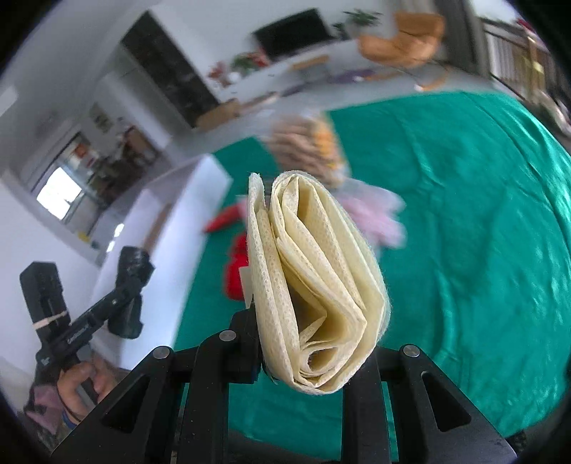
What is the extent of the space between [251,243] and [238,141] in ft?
2.262

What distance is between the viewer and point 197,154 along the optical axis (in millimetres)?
2454

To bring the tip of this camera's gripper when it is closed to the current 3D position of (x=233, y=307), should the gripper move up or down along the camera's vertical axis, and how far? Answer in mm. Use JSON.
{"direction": "down", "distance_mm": 74}

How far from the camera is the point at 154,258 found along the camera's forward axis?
350mm

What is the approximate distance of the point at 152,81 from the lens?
2476mm

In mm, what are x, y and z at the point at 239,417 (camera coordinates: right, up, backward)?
(-58, -243, -219)

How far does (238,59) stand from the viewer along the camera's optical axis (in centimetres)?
220.6

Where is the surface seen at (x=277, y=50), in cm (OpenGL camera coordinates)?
(-6.3, 233.4, -203.2)

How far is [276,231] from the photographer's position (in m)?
0.078

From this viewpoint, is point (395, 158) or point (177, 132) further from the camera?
point (177, 132)

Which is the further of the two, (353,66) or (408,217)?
(353,66)

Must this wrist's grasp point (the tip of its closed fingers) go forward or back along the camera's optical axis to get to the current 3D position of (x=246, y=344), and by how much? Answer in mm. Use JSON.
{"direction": "back", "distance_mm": 54}

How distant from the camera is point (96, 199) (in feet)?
11.293

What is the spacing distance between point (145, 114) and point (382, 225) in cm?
457.2

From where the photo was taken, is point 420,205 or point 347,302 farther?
point 420,205

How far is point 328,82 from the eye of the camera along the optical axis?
6.577 ft

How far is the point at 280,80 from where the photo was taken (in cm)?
227.6

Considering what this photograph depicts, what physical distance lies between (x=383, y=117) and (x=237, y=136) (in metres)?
2.024

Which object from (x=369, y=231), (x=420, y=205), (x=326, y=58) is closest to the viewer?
(x=369, y=231)

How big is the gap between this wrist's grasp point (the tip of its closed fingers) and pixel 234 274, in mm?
178

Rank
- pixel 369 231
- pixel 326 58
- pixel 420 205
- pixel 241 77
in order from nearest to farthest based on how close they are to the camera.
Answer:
pixel 369 231 < pixel 420 205 < pixel 326 58 < pixel 241 77

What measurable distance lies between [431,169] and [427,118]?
0.574ft

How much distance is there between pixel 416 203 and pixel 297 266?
0.279 meters

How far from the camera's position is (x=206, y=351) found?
0.222 feet

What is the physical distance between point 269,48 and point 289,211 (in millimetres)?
3059

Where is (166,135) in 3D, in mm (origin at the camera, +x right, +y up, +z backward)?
(-2284, 1986, -3573)

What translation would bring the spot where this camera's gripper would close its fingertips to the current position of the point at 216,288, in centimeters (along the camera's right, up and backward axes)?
(-11.7, -5.3, -23.8)
